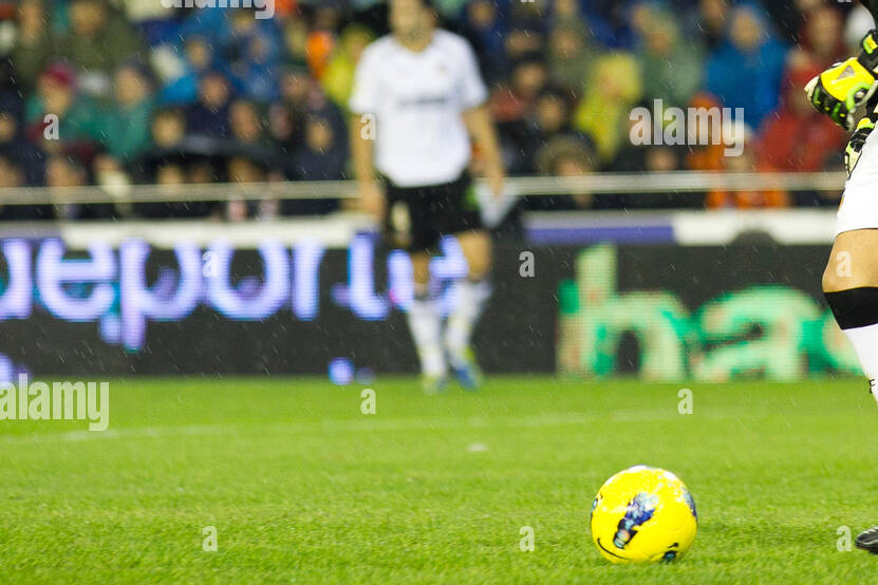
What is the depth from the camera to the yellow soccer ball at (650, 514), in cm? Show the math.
Edge pixels: (590, 514), (697, 514)
Physical span across the line of sight ≈ 28.2 cm
Apparent span = 697 - 590 = 107 px
Focal length ≈ 1950 px
Distance = focal length · physical span / apparent span = 1950 · 28.2 / 107 = 513.9 cm
